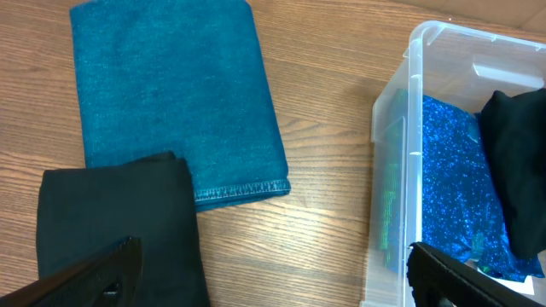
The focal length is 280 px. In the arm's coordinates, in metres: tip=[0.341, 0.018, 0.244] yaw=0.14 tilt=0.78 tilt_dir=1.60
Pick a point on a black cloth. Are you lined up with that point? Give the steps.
Black cloth: at (105, 204)
Where the gripper would land if it went straight down: (250, 247)
Error right in the picture ≈ -0.140 m
Error up in the picture ≈ 0.038 m
Picture right, in the arm's axes = (cos(yaw), sin(yaw)) = (cos(0.14), sin(0.14)) = (0.990, 0.140)
Picture up, in the arm's axes = (-sin(yaw), cos(yaw)) = (-0.140, 0.990)
Move = error right · picture right + error up · picture up = -0.140 · (0.990, 0.140) + 0.038 · (-0.140, 0.990) = (-0.144, 0.018) m
Target = tip + move = (0.341, 0.018) + (-0.144, 0.018) = (0.197, 0.036) m
Length of the move = √((-0.144)² + 0.018²) = 0.145 m
Lined up (within 0.02 m)? 0.145 ≥ 0.02, so no
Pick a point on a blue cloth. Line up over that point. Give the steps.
Blue cloth: at (175, 96)
Where the gripper would land if it went straight down: (250, 247)
Error right in the picture ≈ -0.095 m
Error up in the picture ≈ 0.168 m
Picture right, in the arm's axes = (cos(yaw), sin(yaw)) = (cos(0.14), sin(0.14)) = (0.990, 0.140)
Picture up, in the arm's axes = (-sin(yaw), cos(yaw)) = (-0.140, 0.990)
Move = error right · picture right + error up · picture up = -0.095 · (0.990, 0.140) + 0.168 · (-0.140, 0.990) = (-0.118, 0.153) m
Target = tip + move = (0.341, 0.018) + (-0.118, 0.153) = (0.223, 0.171) m
Length of the move = √((-0.118)² + 0.153²) = 0.193 m
Lined up before moving (within 0.02 m)? 0.193 ≥ 0.02, so no
